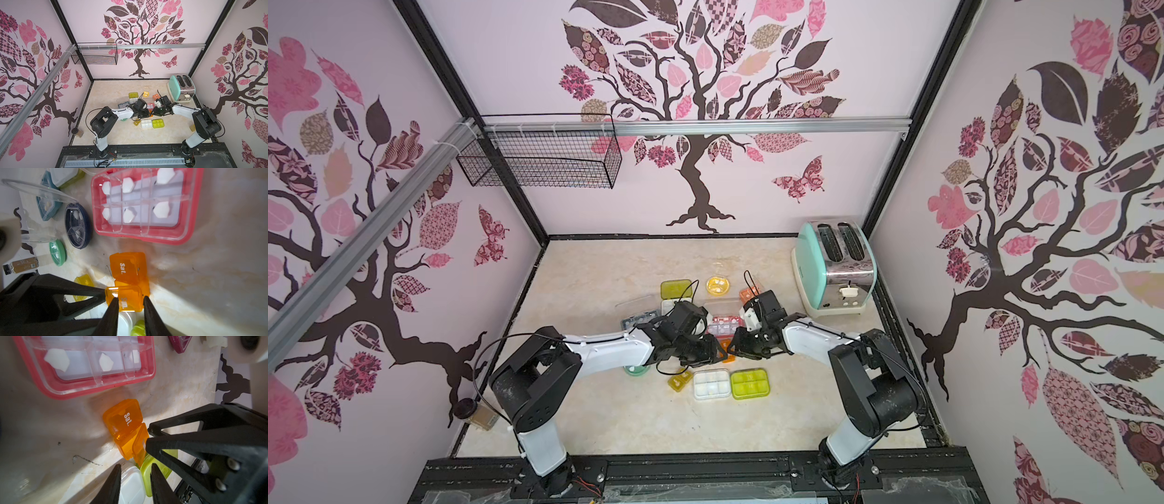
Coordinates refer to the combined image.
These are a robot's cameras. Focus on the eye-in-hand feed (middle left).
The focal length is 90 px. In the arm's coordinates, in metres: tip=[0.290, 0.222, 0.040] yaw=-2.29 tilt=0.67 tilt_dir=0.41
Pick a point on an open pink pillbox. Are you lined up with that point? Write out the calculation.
Open pink pillbox: pixel (146, 204)
Where the gripper would land if lowered straight down: (133, 301)
Offset right in the image ≈ 0.001 m
Offset up in the image ≈ 0.091 m
Image right, in the arm's axes = (cos(yaw), sin(yaw)) = (cos(-2.29), sin(-2.29)) = (-0.659, -0.752)
Image up, in the arm's axes = (-sin(yaw), cos(yaw)) = (0.752, -0.659)
Move = offset right * image right + offset up * image up = 0.001 * (-0.659, -0.752) + 0.091 * (0.752, -0.659) = (0.068, -0.061) m
Goal = tip + move = (0.290, 0.222) + (0.068, -0.061) = (0.358, 0.161) m
Length of the move = sqrt(0.068^2 + (-0.061)^2) = 0.091 m
Lined up (within 0.02 m)? 0.091 >= 0.02, so no
